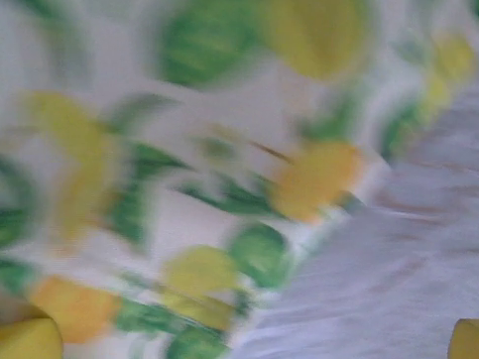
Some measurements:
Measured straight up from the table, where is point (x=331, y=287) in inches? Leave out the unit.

0.0

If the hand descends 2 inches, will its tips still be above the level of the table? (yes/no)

no

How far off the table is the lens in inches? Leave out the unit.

3.4

